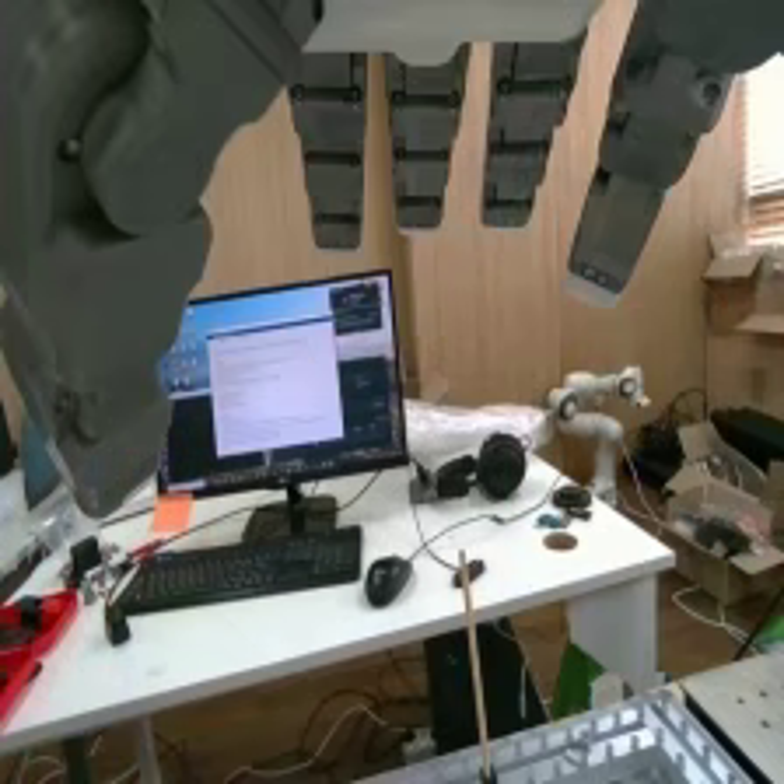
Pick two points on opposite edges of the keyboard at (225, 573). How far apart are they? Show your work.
Actual span ≈ 43.3 cm
Opposite edges: (126, 588), (358, 553)
Apparent span = √((358 − 126)² + (588 − 553)²) = 235 px
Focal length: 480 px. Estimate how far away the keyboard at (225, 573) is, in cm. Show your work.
Depth = focal length × actual span / apparent span = 480 × 43.3 / 235 = 88.4 cm
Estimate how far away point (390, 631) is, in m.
0.716
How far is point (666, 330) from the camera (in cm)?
304.9
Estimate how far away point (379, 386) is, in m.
1.043
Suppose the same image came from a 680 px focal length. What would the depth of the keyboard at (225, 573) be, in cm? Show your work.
Depth = focal length × actual span / apparent span = 680 × 43.3 / 235 = 125.3 cm
